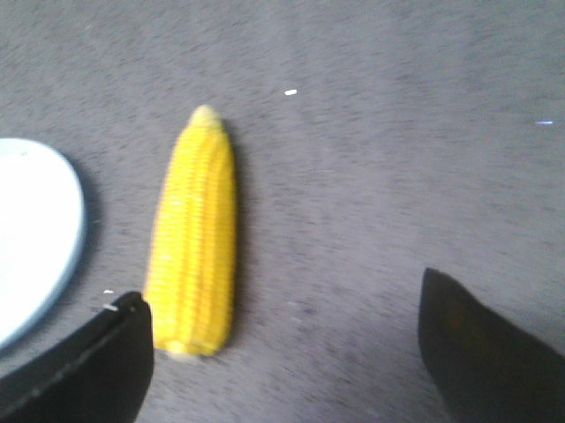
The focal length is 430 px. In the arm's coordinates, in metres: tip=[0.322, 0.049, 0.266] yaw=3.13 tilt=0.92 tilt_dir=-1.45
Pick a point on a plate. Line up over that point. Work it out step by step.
Plate: pixel (41, 200)
Going straight down, the gripper lands at: (340, 400)
Error right in the image ~ -0.220 m
Error up in the image ~ 0.149 m
Image right, in the arm's axes = (cos(yaw), sin(yaw)) = (cos(3.13), sin(3.13)) = (-1.000, 0.012)
Image up, in the arm's axes = (-sin(yaw), cos(yaw)) = (-0.012, -1.000)
Move = error right * image right + error up * image up = -0.220 * (-1.000, 0.012) + 0.149 * (-0.012, -1.000) = (0.218, -0.152) m
Target = tip + move = (0.322, 0.049) + (0.218, -0.152) = (0.540, -0.103) m
Distance to move = sqrt(0.218**2 + (-0.152)**2) = 0.266 m
Already lined up (within 0.02 m)? 0.266 >= 0.02, so no
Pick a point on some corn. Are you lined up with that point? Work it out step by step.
Corn: pixel (189, 286)
Going straight down, the gripper lands at: (340, 400)
Error right in the image ~ -0.077 m
Error up in the image ~ 0.055 m
Image right, in the arm's axes = (cos(yaw), sin(yaw)) = (cos(3.13), sin(3.13)) = (-1.000, 0.012)
Image up, in the arm's axes = (-sin(yaw), cos(yaw)) = (-0.012, -1.000)
Move = error right * image right + error up * image up = -0.077 * (-1.000, 0.012) + 0.055 * (-0.012, -1.000) = (0.076, -0.056) m
Target = tip + move = (0.322, 0.049) + (0.076, -0.056) = (0.398, -0.007) m
Distance to move = sqrt(0.076**2 + (-0.056)**2) = 0.094 m
Lined up (within 0.02 m)? 0.094 >= 0.02, so no
